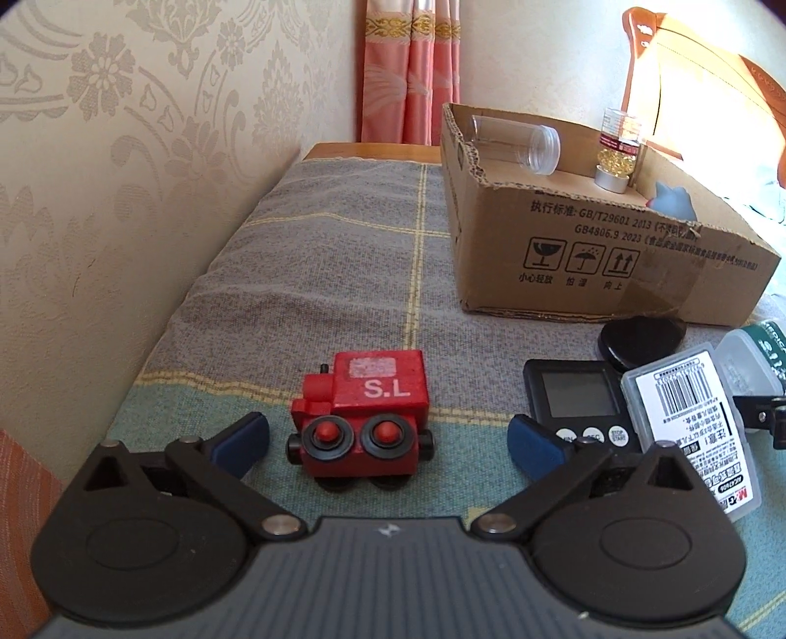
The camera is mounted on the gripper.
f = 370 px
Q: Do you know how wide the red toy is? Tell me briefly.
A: Roughly 49 mm.
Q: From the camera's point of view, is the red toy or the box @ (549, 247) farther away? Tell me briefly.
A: The box, by depth.
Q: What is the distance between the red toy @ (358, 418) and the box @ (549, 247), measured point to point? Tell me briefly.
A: Roughly 121 mm.
